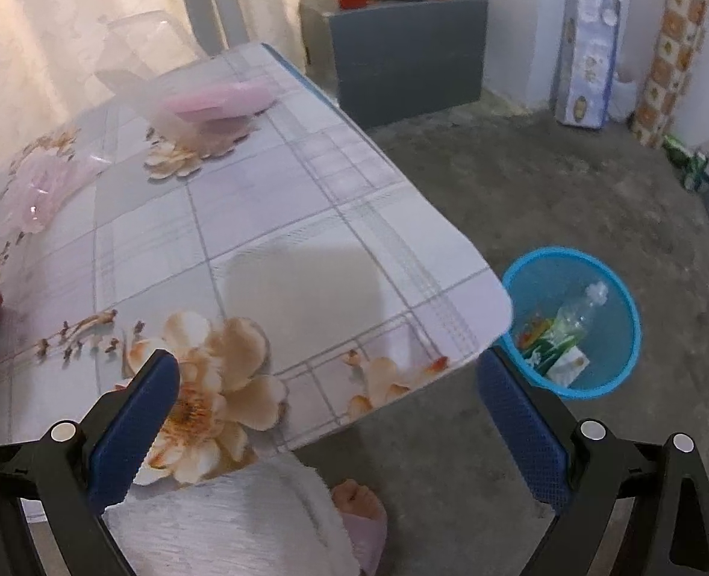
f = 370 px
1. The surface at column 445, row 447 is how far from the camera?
Roughly 57.1 cm
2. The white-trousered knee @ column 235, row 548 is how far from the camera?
Roughly 14.8 cm
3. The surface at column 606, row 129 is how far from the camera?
Roughly 103.4 cm
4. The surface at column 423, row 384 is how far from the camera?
Roughly 18.0 cm
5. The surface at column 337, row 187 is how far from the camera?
Roughly 26.1 cm
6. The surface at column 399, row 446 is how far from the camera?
Roughly 58.0 cm
